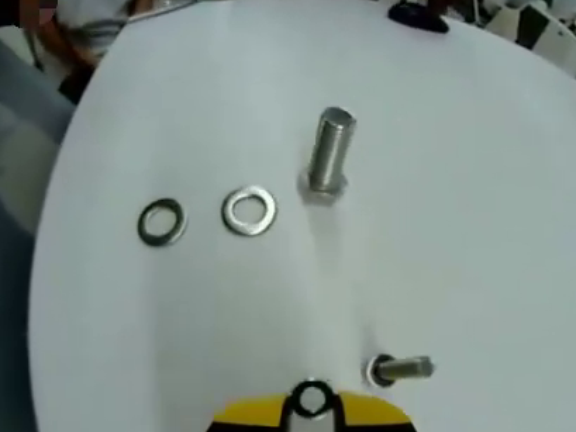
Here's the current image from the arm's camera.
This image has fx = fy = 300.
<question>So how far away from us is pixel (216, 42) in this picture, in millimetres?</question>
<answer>~306 millimetres</answer>
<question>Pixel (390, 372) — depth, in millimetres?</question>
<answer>~122 millimetres</answer>
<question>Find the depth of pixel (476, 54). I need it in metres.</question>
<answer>~0.366 metres</answer>
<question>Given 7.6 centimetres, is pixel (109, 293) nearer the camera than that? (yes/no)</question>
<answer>no</answer>
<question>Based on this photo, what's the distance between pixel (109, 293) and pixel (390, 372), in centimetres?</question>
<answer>~17.1 centimetres</answer>
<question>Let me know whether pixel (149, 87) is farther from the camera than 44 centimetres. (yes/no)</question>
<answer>no</answer>
